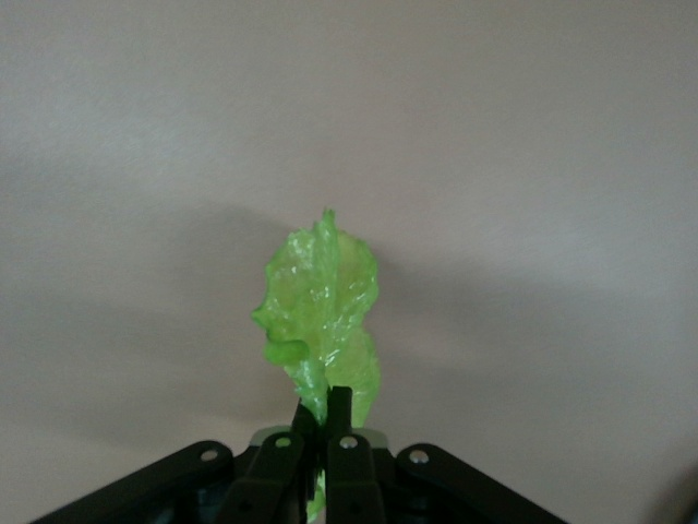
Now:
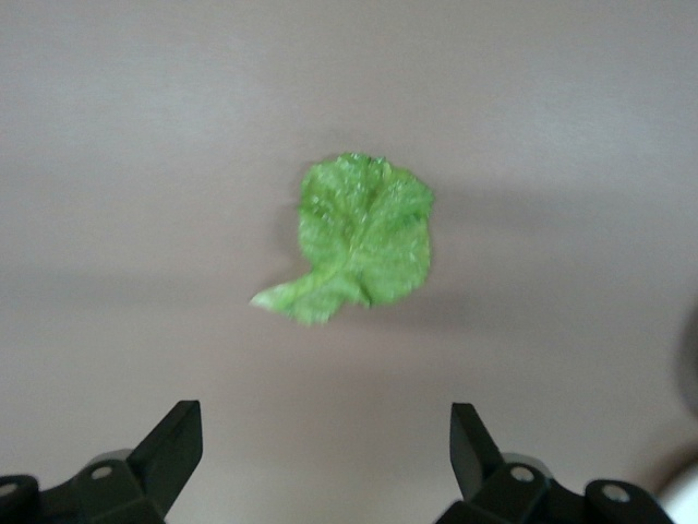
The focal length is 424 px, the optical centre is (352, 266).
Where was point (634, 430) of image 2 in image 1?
out of view
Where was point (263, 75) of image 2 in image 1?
[95, 98]
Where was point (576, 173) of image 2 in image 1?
[511, 301]
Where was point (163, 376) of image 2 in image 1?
out of view
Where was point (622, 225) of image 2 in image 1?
[565, 379]
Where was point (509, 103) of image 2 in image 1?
[432, 196]
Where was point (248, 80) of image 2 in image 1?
[71, 99]
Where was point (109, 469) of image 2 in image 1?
on the gripper
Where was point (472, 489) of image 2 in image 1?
on the gripper
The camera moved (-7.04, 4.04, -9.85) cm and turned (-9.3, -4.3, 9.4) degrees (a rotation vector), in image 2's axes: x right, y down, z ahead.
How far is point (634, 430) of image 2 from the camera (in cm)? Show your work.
Match in image 1: out of view, so can't triangulate
Estimated depth ≈ 42.8 cm
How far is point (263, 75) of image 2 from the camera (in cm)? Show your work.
Match in image 1: (95, 98)
Lens distortion: small
Corrected for the turn = (95, 98) rotated by (9.3, 4.3, -9.4) degrees = (90, 67)
Disparity in x = 90 - 263 = -173 px
Pixels from centre = 90 - 352 = -262 px
Depth = (focal length · move right - pixels from centre · move ahead) / disparity = (424 · (-7.04) - (-262) · (-9.85)) / (-173) = (-2984.96 - 2580.7) / (-173) = -5565.66 / (-173) = 32.2 cm
